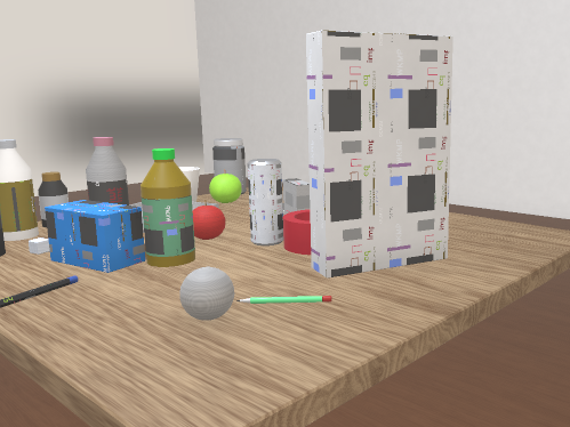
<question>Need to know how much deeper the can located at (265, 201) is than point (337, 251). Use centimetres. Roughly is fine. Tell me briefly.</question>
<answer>Roughly 16 centimetres.</answer>
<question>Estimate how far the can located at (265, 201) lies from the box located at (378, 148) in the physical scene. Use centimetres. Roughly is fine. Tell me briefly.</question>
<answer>Best guess: 23 centimetres.</answer>
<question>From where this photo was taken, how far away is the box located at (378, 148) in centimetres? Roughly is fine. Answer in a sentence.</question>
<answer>The depth is 75 centimetres.</answer>
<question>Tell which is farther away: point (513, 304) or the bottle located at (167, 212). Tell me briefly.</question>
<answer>Point (513, 304).</answer>
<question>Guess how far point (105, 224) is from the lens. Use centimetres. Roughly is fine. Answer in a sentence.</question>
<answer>It's 81 centimetres away.</answer>
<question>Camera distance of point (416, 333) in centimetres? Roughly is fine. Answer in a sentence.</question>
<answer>The depth is 57 centimetres.</answer>
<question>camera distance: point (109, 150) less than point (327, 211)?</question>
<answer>No</answer>
